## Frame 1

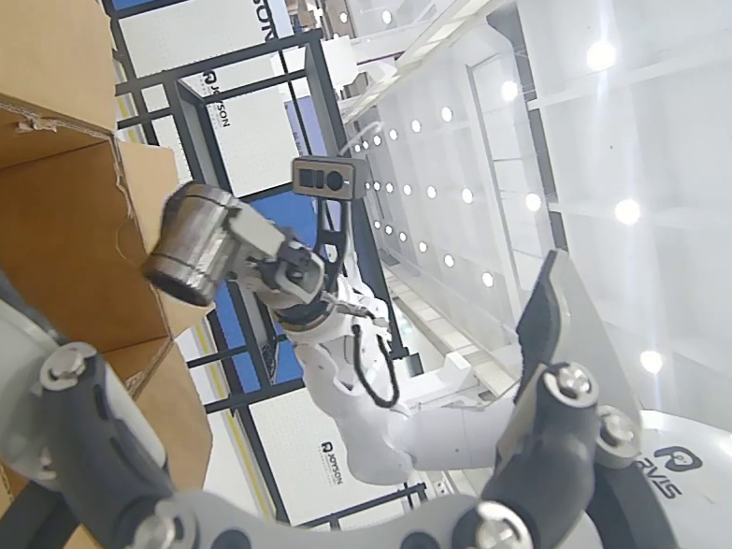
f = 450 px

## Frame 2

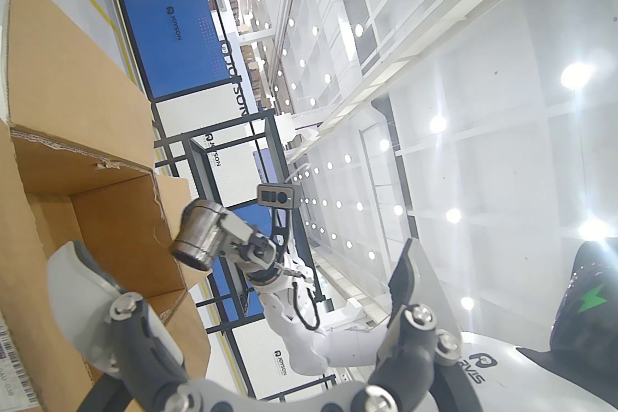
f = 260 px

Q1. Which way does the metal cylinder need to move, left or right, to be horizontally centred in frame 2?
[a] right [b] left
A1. [a]

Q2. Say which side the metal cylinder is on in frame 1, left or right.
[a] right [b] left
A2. [b]

